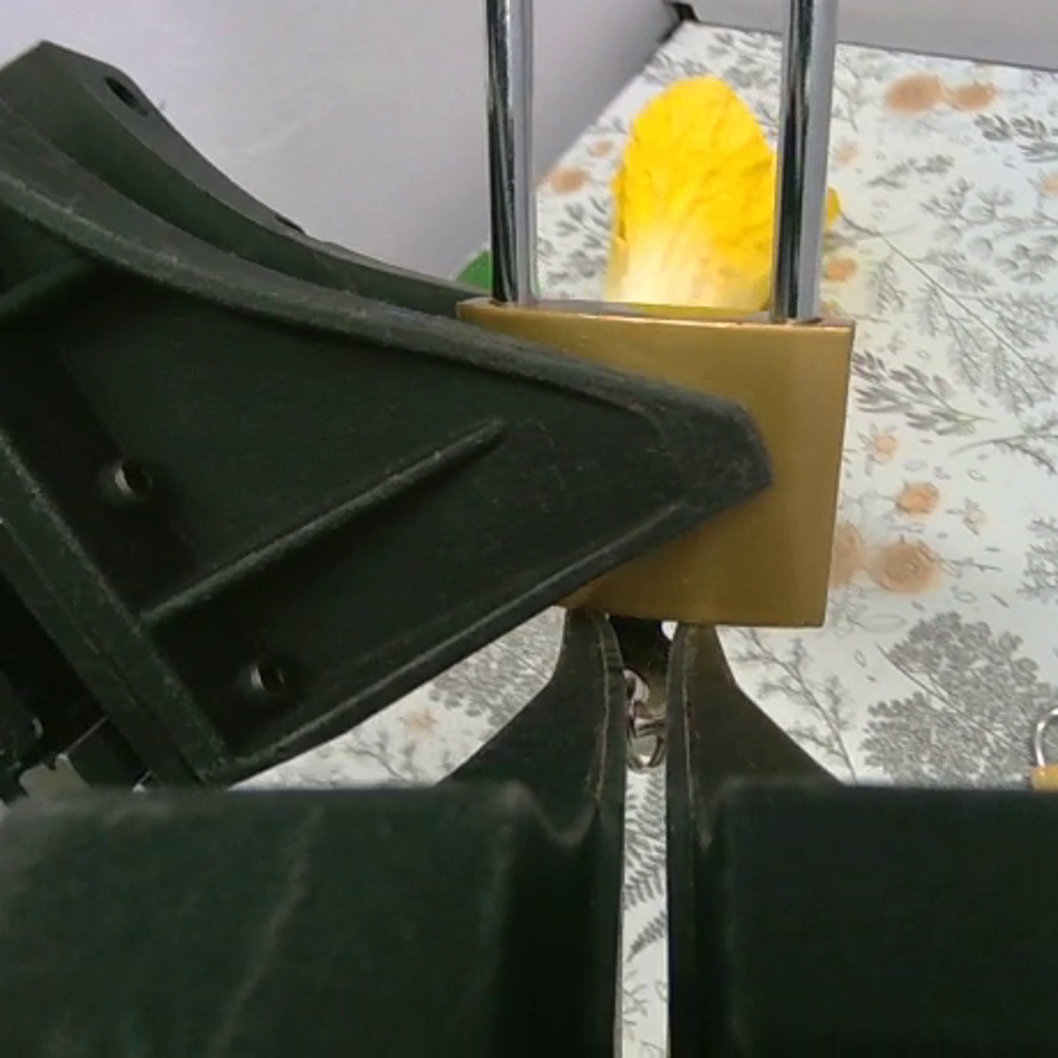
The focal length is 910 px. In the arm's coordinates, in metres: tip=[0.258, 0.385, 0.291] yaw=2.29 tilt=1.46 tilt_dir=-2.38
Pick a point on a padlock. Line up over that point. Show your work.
Padlock: pixel (757, 563)
Spot straight below the gripper: (653, 631)
Gap right in the image ≈ 0.021 m
Gap up in the image ≈ 0.000 m
Image right, in the arm's axes = (cos(yaw), sin(yaw)) = (cos(2.29), sin(2.29)) = (-0.659, 0.752)
Image up, in the arm's axes = (-sin(yaw), cos(yaw)) = (-0.752, -0.659)
Move = gap right × image right + gap up × image up = 0.021 × (-0.659, 0.752) + 0.000 × (-0.752, -0.659) = (-0.014, 0.016) m
Goal = tip + move = (0.258, 0.385) + (-0.014, 0.016) = (0.244, 0.401) m
Length of the move = √((-0.014)² + 0.016²) = 0.021 m
Already lined up (within 0.02 m)? 0.021 ≥ 0.02, so no
